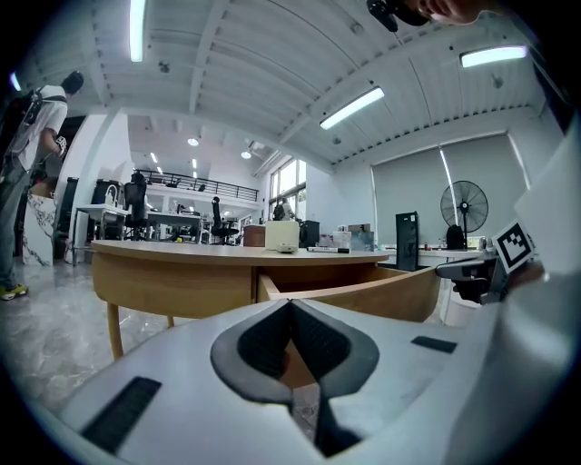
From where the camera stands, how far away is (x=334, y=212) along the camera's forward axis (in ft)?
13.01

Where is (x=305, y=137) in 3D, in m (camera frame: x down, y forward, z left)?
(-2.248, 2.851, -0.374)

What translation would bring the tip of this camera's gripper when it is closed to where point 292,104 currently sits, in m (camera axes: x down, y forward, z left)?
(-2.323, 1.803, -0.048)

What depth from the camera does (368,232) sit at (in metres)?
2.74

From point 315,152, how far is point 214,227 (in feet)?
10.53

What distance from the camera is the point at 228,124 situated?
211.8 cm

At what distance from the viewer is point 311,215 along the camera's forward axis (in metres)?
4.76

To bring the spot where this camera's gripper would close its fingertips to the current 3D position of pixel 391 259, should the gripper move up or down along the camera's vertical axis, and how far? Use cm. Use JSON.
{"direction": "down", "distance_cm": 52.5}

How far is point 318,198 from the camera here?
4548 millimetres

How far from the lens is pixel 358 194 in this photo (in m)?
3.36

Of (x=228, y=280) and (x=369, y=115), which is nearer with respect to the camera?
(x=228, y=280)

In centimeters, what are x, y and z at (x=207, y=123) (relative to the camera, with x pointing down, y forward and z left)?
(-208.8, 198.7, 157.4)

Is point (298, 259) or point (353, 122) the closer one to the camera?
point (298, 259)

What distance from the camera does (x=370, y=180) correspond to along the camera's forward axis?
3.09m

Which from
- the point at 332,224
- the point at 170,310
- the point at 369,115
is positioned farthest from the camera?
the point at 332,224

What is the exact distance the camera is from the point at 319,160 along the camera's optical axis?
11.786ft

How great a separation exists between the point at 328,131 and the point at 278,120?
3.639ft

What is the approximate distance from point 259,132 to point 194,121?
51.89 inches

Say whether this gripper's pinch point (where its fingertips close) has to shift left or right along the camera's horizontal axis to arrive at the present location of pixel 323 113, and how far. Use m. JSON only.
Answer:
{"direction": "right", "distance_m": 0.641}

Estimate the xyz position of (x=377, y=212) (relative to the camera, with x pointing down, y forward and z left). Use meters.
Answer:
(-0.493, 3.072, -2.183)

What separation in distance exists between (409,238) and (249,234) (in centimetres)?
273.1

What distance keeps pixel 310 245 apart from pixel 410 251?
7.876 feet

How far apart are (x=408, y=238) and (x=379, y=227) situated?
1.11 meters

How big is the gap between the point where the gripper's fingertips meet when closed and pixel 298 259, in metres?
0.15

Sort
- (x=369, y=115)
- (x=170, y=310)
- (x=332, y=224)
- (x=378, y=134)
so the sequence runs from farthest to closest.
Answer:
(x=332, y=224) > (x=378, y=134) > (x=369, y=115) > (x=170, y=310)

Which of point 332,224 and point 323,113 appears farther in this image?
point 332,224

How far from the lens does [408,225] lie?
1.95 metres
